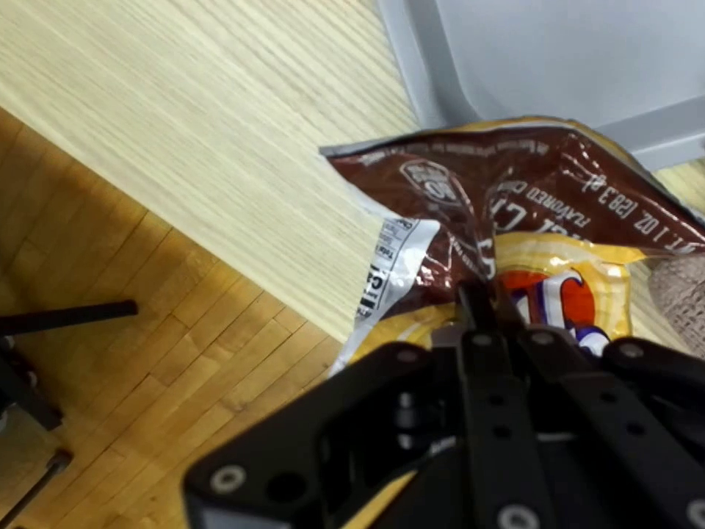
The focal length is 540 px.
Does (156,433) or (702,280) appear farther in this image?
(156,433)

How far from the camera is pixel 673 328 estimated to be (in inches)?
9.26

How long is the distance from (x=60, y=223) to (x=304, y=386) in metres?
0.665

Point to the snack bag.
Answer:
(534,212)

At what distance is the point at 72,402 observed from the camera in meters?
1.517

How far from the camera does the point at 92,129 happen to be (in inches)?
10.70

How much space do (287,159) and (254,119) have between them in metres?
0.024

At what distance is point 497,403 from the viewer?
3.69 inches

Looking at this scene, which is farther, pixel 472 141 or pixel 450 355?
pixel 472 141

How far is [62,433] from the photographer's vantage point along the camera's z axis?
1.591 m

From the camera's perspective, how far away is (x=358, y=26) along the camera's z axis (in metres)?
0.223

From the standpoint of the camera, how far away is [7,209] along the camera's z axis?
1.244 meters

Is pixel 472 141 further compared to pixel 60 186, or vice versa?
pixel 60 186

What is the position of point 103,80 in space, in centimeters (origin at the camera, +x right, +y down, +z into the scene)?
(-11.7, -8.6, 25.8)

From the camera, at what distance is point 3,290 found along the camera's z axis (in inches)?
53.74

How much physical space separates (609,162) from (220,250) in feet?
0.670

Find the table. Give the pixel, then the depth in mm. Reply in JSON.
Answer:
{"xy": [219, 148], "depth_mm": 262}

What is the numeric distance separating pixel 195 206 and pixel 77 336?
128.7 cm

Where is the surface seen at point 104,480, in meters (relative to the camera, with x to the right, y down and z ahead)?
(-0.738, 0.644, 1.658)
